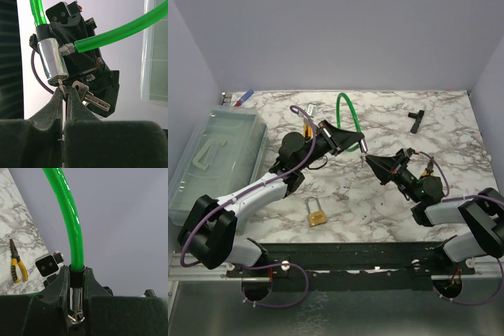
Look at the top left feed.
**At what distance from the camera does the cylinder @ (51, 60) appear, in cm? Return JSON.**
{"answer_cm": 14.6}

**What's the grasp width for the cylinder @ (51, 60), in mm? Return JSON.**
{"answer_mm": 19}

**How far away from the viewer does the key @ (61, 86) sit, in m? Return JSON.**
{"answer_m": 0.142}

